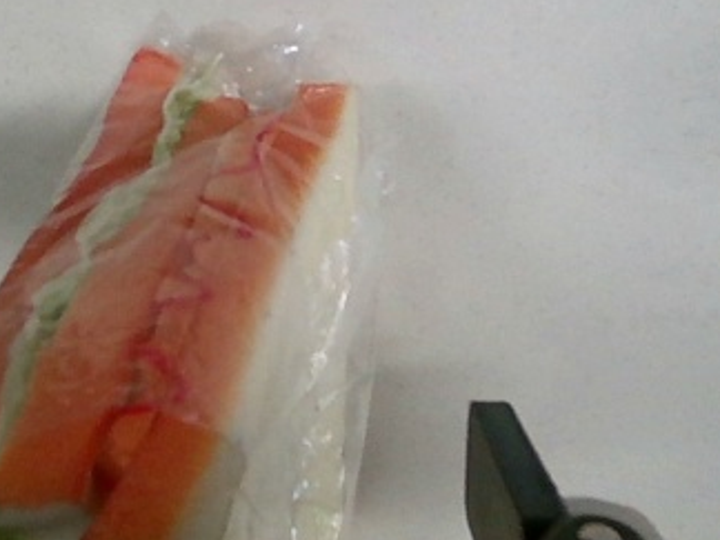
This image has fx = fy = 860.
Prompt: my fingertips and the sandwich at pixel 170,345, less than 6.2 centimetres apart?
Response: Yes.

